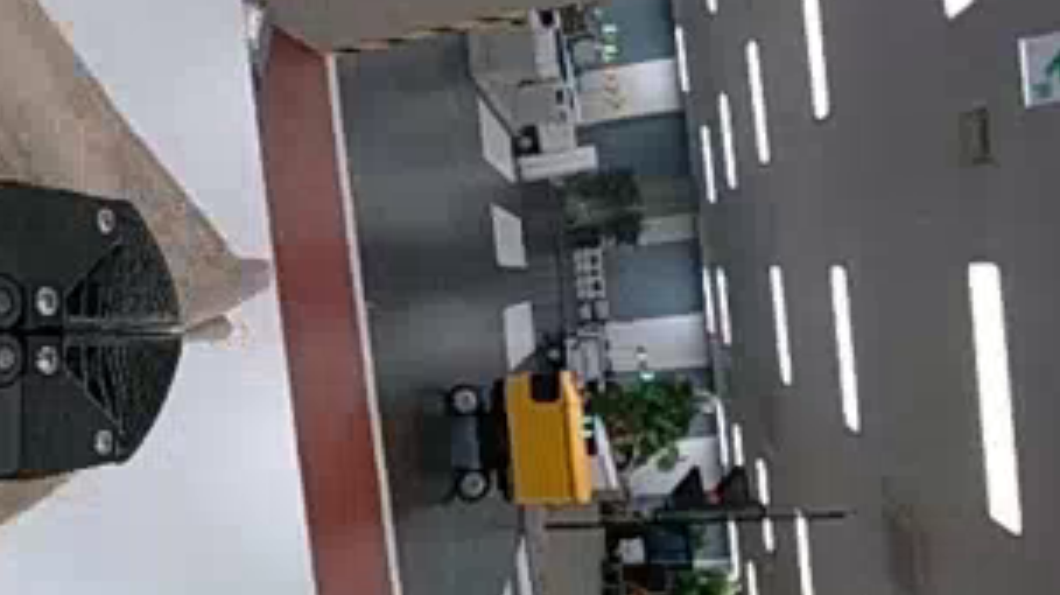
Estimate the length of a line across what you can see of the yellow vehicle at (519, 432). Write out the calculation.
Real span ≈ 69.4 cm
Endpoints: (515, 375), (524, 501)
Span in pixels = √((524 - 515)² + (501 - 375)²) = 126 px
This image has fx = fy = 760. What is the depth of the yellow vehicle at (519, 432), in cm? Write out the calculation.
Depth = focal length · real span / span in pixels = 760 · 69.4 / 126 = 418.6 cm
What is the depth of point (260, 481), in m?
0.48
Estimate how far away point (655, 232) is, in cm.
1426.1
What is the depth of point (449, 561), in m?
4.24
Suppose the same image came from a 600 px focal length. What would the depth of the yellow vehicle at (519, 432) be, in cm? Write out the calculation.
Depth = focal length · real span / span in pixels = 600 · 69.4 / 126 = 330.5 cm
